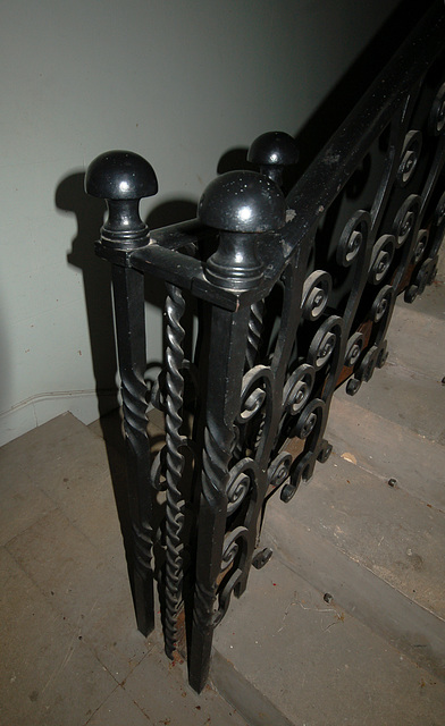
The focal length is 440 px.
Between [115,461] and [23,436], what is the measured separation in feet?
1.47

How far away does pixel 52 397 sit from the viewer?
6.98ft

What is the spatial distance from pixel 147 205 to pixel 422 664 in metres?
2.01

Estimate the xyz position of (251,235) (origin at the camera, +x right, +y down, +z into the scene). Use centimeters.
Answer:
(4, -18, 60)

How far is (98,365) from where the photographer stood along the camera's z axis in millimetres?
2287

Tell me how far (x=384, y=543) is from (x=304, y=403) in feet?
1.70

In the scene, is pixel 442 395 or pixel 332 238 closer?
pixel 442 395

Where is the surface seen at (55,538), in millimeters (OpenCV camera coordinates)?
(-593, 621, 1554)

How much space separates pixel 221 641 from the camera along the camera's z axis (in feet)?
4.04

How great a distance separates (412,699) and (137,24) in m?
2.36

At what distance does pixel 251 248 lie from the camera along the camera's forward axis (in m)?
0.61

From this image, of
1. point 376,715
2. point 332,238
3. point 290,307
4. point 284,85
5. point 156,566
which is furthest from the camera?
point 332,238

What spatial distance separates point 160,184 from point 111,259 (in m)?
1.50

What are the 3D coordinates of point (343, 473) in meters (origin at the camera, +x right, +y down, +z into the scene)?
(0.39, 0.35, 1.41)

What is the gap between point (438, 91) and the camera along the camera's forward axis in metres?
0.98

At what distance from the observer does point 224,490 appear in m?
0.85

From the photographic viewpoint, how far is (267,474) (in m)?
1.06

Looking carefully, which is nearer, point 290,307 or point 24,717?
point 290,307

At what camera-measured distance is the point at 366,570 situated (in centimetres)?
119

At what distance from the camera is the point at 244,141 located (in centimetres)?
240

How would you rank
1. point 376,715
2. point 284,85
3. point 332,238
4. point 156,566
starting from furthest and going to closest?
point 332,238 > point 284,85 > point 156,566 > point 376,715

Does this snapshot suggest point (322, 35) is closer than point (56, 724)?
No

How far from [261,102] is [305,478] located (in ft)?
6.75
